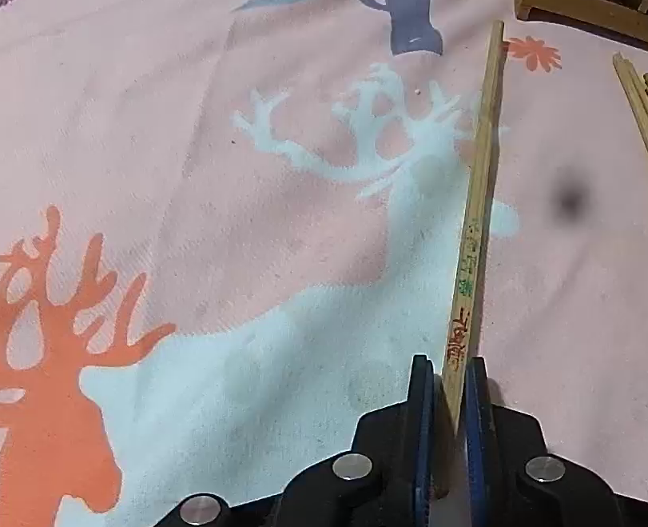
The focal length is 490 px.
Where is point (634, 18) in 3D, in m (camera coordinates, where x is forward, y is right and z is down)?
(0.209, 0.165, -0.140)

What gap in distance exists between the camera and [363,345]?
0.424ft

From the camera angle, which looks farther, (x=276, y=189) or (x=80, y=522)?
(x=276, y=189)

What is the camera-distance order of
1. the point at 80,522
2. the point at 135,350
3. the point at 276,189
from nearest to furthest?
the point at 80,522, the point at 135,350, the point at 276,189

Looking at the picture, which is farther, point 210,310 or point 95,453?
point 210,310

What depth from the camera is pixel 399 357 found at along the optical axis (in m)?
0.13

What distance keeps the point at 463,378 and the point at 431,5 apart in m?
0.19

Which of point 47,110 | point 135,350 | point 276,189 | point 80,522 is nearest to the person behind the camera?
point 80,522

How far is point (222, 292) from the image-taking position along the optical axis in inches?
5.38

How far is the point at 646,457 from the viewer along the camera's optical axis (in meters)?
0.11

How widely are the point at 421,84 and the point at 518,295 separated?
0.10 m

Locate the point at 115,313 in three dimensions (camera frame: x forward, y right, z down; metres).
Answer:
(0.133, -0.061, 0.014)

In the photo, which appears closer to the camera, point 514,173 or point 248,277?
point 248,277

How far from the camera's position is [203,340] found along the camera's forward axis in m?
0.13

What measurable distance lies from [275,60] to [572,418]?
171 millimetres

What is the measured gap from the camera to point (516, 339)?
130 millimetres

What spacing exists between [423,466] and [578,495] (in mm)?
28

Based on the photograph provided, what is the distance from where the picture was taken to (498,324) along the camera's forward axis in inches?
5.21

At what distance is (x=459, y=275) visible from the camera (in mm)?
140

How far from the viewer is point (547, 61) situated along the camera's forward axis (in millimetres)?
203

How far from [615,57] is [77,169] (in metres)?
0.25

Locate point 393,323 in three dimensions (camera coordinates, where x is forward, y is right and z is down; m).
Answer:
(0.132, 0.019, 0.016)

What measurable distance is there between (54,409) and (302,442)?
0.07 meters
